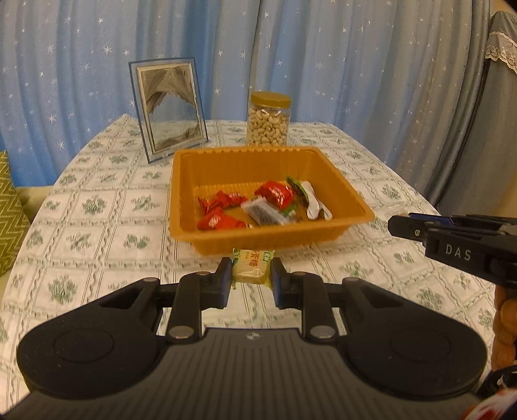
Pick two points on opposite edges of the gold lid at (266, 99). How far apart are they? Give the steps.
Real size ≈ 9.0 cm
Opposite edges: (250, 97), (291, 102)
Size in pixels = √((291 − 250)² + (102 − 97)²) = 41 px
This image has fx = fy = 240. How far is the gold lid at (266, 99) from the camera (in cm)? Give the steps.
Depth = focal length × real size ÷ size in pixels = 240 × 9.0 ÷ 41 = 52.7 cm
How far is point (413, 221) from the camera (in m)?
0.170
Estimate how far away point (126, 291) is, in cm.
8.1
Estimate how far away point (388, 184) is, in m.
0.509
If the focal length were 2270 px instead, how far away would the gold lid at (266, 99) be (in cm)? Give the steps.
Depth = focal length × real size ÷ size in pixels = 2270 × 9.0 ÷ 41 = 498.3 cm
